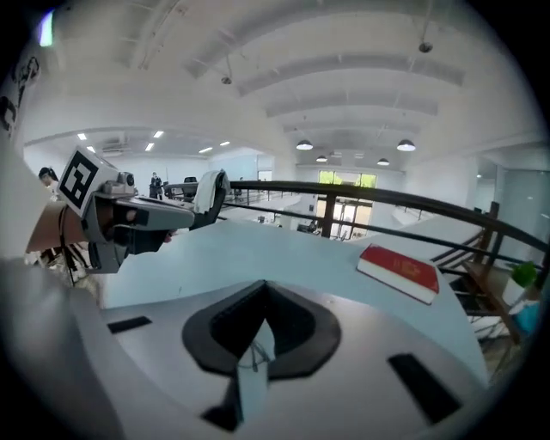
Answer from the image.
> Please determine how far apart the surface at x=259, y=268 and the surface at x=287, y=120 are.
18.4 feet
> Say the depth of the surface at x=306, y=114.
12.4 feet
> Give me the range from the camera to the surface at x=259, y=268.
1.3 feet
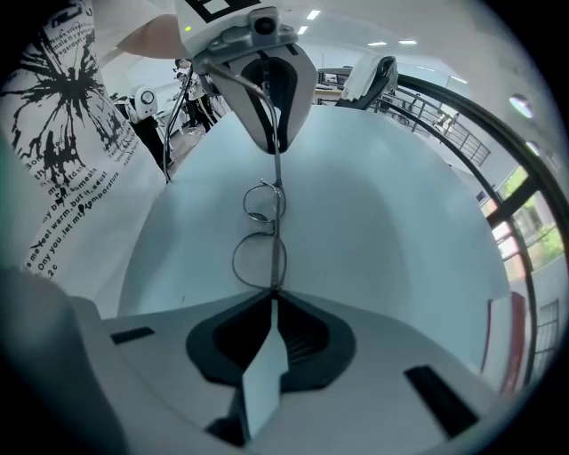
> Please determine how far apart the surface at x=342, y=288 and the surface at x=383, y=224 are.
0.3 feet
> Say the depth of the surface at x=342, y=288.
0.4 feet
> Give me the range from the camera to the surface at x=332, y=211.
0.6 feet
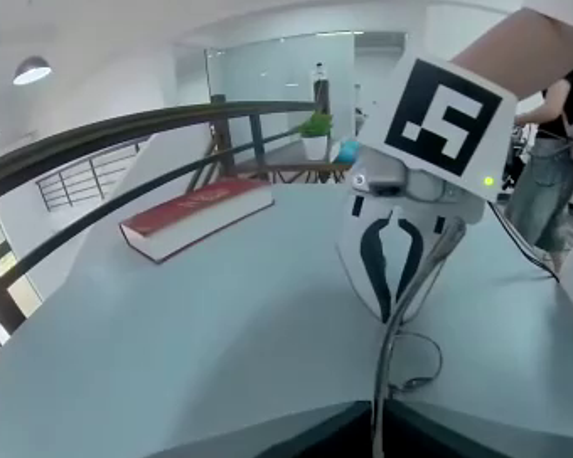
> Please determine how far apart the surface at x=265, y=73 and the surface at x=363, y=56 are.
5.6 feet
> Say the depth of the surface at x=265, y=73.
14.8 feet
> Give me the range from the camera to the surface at x=363, y=56.
13.6 feet
